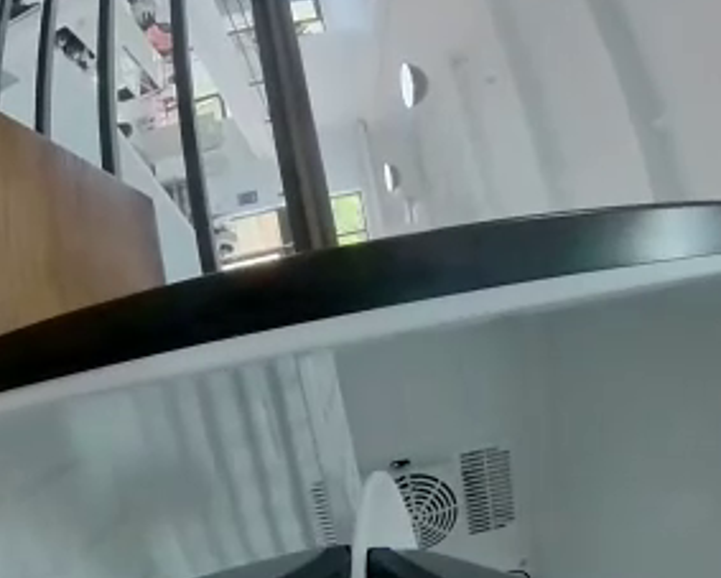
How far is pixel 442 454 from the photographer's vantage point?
0.356 meters

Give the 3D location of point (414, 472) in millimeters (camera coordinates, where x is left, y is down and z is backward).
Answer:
(-55, 182, -351)

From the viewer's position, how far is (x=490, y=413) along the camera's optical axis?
35.9 cm

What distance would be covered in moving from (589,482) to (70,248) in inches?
25.26

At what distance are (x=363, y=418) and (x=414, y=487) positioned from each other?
9.0cm

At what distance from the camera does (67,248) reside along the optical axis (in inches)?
17.29

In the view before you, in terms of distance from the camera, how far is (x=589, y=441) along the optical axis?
0.266m

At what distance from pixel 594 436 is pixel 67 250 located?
2.031 ft

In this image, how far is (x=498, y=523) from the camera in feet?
1.148

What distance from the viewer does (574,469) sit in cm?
28.6

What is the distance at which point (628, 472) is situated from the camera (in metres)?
0.222

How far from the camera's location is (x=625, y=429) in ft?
0.745

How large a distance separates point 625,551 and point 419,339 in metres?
0.257

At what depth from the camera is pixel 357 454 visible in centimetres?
35.0

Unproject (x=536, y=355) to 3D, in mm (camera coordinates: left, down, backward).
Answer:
(-171, 60, -350)

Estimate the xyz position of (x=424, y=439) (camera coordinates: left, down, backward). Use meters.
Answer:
(-0.064, 0.147, -0.357)
